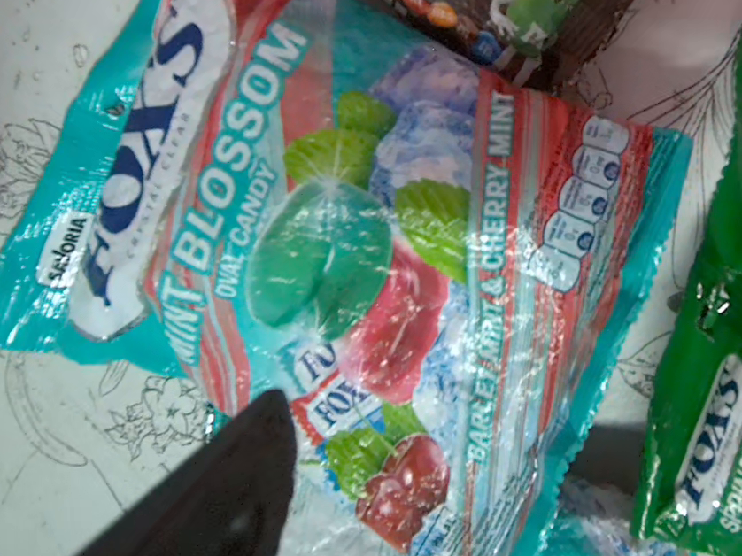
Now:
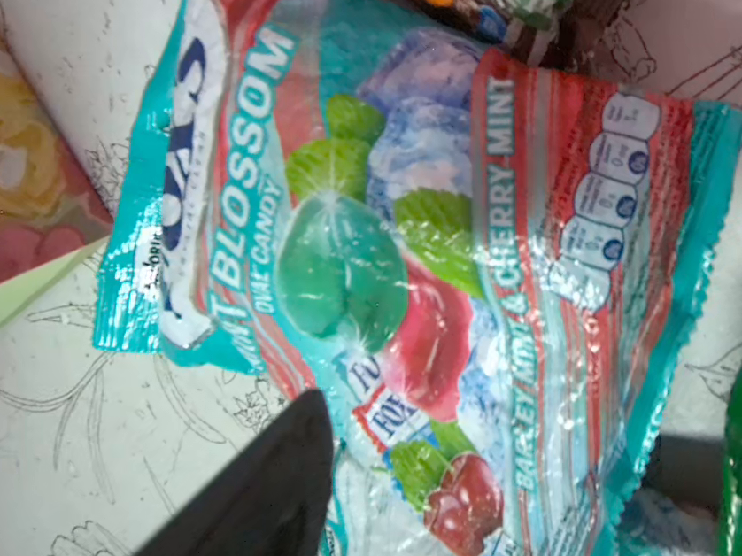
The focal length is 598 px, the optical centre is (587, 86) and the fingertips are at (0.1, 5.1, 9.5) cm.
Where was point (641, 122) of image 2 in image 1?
[614, 140]
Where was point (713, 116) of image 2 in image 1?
[667, 140]
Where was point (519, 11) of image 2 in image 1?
[515, 40]
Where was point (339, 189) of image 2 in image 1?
[341, 176]
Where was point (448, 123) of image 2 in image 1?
[454, 125]
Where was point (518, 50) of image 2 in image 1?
[506, 72]
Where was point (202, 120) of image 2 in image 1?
[188, 103]
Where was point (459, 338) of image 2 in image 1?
[428, 321]
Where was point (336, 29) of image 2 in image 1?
[349, 33]
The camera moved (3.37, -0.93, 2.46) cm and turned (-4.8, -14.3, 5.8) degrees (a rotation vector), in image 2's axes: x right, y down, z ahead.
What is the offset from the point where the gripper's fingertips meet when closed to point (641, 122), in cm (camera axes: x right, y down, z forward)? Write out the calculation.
Same point in image 1: (614, 140)
Lens distortion: small
Without the rotation = (614, 140) rotated by (4.8, 14.3, -5.8) degrees = (771, 80)
Parallax in x = 771 - 641 = 130 px
Pixels from centre = 771 - 587 = 184 px
Depth = (focal length * move right - pixels from centre * move ahead) / parallax = (598 * 3.37 - 184 * 2.46) / 130 = (2015.26 - 452.64) / 130 = 1562.62 / 130 = 12.0 cm
Right of the camera = (x - centre x) * depth / focal length = (641 - 587) * 12.0 / 598 = 1.1 cm
Down from the camera = (y - centre y) * depth / focal length = (122 - 86) * 12.0 / 598 = 0.7 cm
From the fingertips = (right, down, depth) - fingertips = (1.1, 0.7, 12.0) - (0.1, 5.1, 9.5) = (1.0, -4.4, 2.5) cm
Would closing now pinch that exact spot? no
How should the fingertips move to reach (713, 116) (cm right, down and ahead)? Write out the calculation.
Same point in image 1: (667, 140)
Lens distortion: small
Without the rotation = (667, 140) rotated by (4.8, 14.3, -5.8) degrees = (830, 75)
Parallax in x = 830 - 713 = 117 px
Pixels from centre = 830 - 587 = 243 px
Depth = (focal length * move right - pixels from centre * move ahead) / parallax = (598 * 3.37 - 243 * 2.46) / 117 = (2015.26 - 597.78) / 117 = 1417.48 / 117 = 12.1 cm
Right of the camera = (x - centre x) * depth / focal length = (713 - 587) * 12.1 / 598 = 2.5 cm
Down from the camera = (y - centre y) * depth / focal length = (116 - 86) * 12.1 / 598 = 0.6 cm
From the fingertips = (right, down, depth) - fingertips = (2.5, 0.6, 12.1) - (0.1, 5.1, 9.5) = (2.4, -4.5, 2.6) cm
Would closing now pinch that exact spot? no
